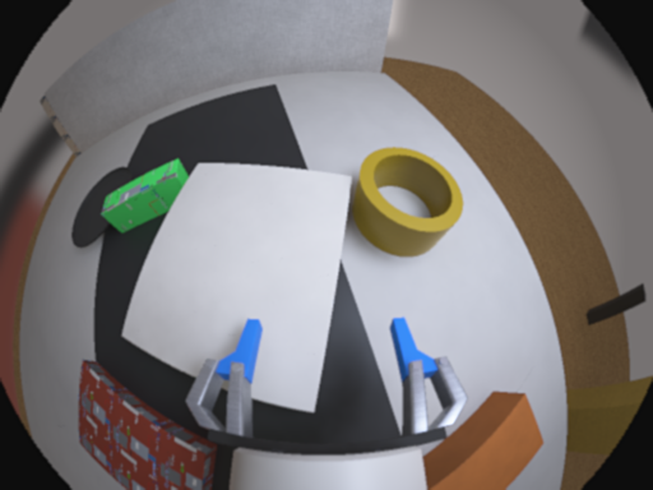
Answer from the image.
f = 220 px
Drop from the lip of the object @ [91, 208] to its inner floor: 1 cm
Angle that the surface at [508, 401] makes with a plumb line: 0 deg
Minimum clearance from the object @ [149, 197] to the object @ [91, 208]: 1 cm
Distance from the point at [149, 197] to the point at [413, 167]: 29 cm
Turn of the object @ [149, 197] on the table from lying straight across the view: 21 deg
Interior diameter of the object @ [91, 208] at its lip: 15 cm
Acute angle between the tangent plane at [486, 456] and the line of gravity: 90 deg
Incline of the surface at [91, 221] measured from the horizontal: 0 deg
